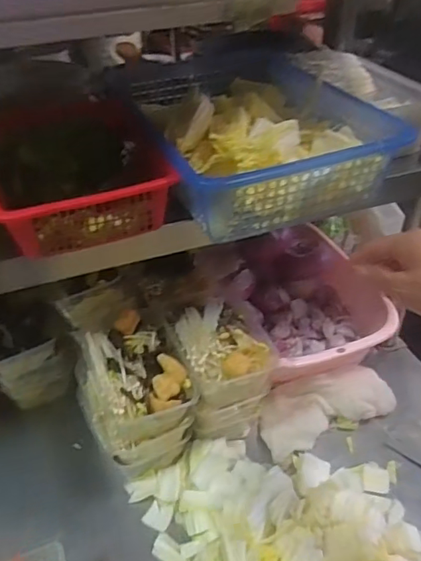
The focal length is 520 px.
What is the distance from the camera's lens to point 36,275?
37.31 inches

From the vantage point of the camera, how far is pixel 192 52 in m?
0.953

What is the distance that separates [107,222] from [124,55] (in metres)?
0.589

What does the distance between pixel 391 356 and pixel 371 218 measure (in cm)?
26.6

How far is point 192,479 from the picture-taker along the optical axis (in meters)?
0.677

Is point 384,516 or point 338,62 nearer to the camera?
point 384,516

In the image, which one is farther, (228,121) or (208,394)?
(208,394)

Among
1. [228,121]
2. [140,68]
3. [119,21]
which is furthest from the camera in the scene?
[140,68]

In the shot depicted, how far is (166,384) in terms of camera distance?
618 millimetres

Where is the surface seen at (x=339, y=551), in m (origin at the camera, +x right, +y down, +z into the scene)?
(0.148, 0.310, 0.585)

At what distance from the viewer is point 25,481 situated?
69.8cm

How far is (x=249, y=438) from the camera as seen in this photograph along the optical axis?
0.758m

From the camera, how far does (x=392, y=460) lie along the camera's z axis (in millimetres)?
728

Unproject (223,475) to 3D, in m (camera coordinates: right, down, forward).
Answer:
(0.017, 0.259, 0.680)

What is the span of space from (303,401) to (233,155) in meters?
0.393

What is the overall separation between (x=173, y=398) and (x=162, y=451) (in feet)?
0.324

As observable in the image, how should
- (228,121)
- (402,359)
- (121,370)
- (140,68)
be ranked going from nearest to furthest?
(228,121), (121,370), (402,359), (140,68)

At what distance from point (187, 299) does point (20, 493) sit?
0.354 meters

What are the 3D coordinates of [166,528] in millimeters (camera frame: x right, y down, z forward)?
(-55, 315, 644)

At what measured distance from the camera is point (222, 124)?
576mm

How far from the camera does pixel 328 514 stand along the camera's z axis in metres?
0.615

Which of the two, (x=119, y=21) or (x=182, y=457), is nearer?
(x=119, y=21)

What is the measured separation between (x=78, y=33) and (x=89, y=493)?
558mm
